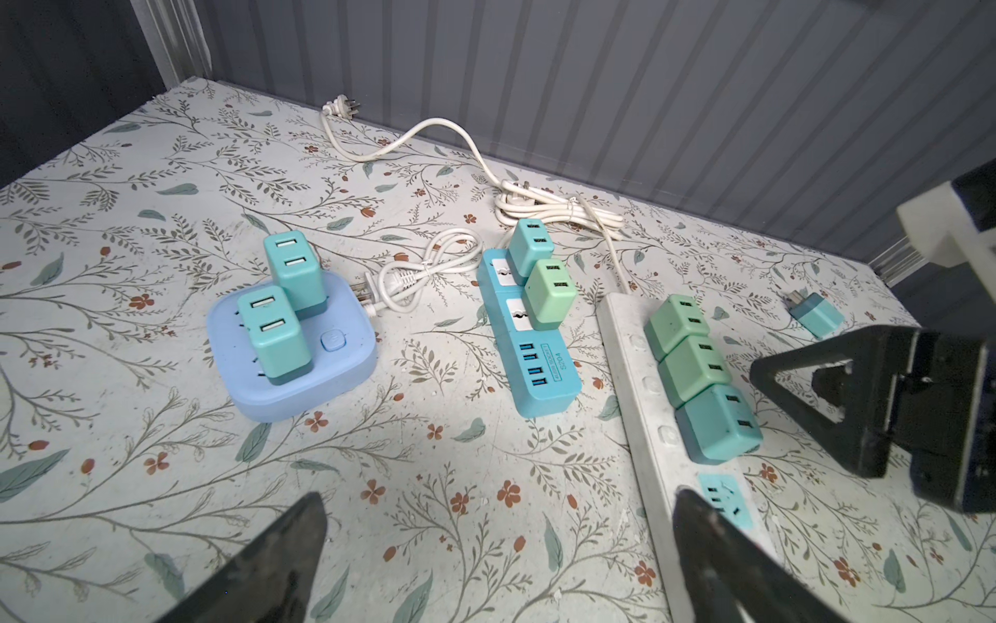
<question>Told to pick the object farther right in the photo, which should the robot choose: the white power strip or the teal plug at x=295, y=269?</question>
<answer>the white power strip</answer>
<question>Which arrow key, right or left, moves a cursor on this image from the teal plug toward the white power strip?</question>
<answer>right</answer>
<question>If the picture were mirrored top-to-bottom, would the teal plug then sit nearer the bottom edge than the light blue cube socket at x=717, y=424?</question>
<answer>yes</answer>
